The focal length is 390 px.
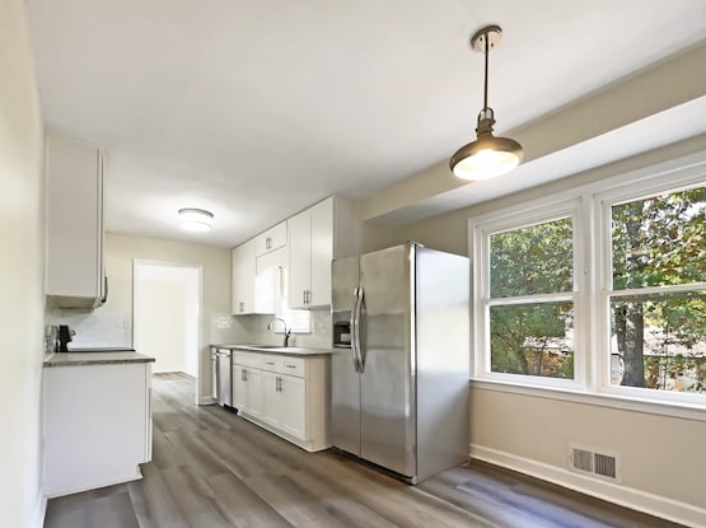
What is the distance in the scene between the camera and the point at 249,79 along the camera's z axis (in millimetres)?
2133

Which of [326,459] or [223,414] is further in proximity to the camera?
[223,414]

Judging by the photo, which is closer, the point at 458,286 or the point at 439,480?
the point at 439,480

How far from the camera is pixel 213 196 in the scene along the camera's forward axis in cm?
396

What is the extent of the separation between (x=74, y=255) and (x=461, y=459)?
11.1 feet

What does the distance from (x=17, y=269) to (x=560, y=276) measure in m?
3.32

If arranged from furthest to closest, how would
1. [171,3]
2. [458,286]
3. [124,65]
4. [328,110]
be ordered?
[458,286]
[328,110]
[124,65]
[171,3]

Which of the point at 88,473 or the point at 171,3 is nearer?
the point at 171,3

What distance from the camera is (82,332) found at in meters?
4.96

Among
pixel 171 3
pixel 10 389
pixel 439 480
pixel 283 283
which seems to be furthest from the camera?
pixel 283 283

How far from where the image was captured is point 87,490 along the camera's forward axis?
2.63 metres

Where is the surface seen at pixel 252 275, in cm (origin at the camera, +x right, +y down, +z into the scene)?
(-147, 17, 566)

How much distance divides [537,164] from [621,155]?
1.65 ft

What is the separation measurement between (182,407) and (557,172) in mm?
5357

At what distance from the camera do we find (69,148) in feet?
9.03

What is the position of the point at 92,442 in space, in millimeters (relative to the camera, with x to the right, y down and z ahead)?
(-1868, 1276, 2692)

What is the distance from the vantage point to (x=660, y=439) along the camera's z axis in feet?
7.93

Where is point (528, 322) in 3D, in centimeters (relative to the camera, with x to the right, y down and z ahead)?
(143, 48, 327)

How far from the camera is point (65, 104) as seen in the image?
7.57ft

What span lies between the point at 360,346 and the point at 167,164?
7.16ft

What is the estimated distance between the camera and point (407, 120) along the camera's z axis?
2.59 metres

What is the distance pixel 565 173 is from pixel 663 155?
1.78 ft

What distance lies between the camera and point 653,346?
262cm
